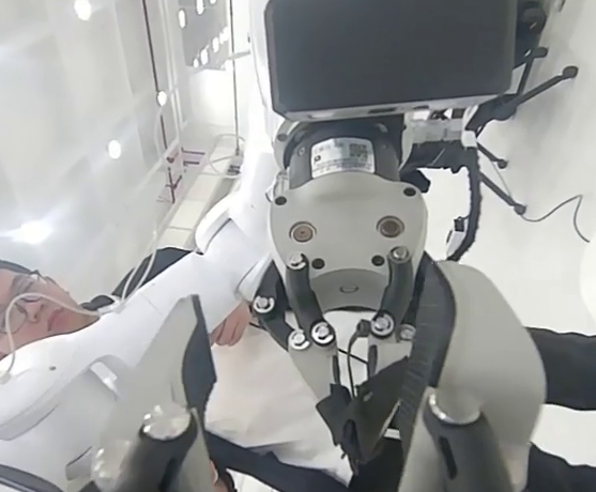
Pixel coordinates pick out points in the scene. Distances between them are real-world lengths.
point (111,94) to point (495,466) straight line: 22.6 ft.
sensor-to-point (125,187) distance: 21.2 ft.
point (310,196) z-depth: 0.7 ft.
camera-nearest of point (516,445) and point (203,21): Point (516,445).
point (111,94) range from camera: 20.5 ft.
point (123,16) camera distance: 21.0 ft.
